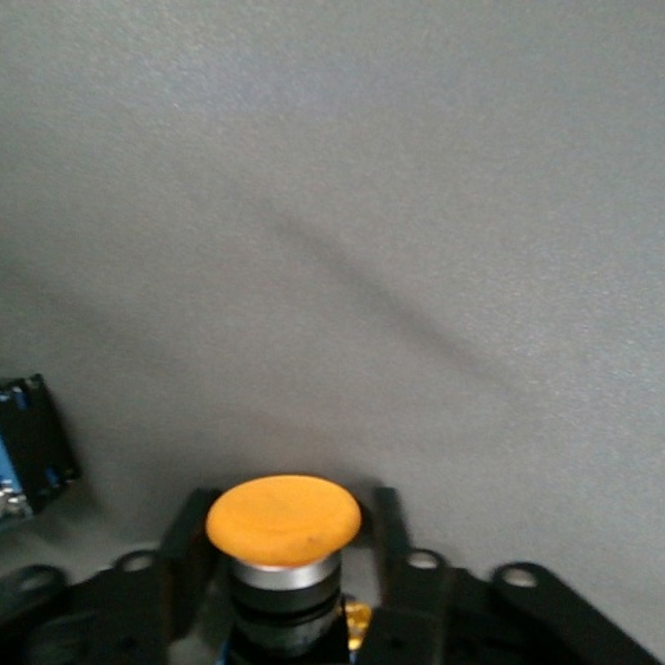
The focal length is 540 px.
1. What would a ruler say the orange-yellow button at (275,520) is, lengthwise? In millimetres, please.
38 millimetres
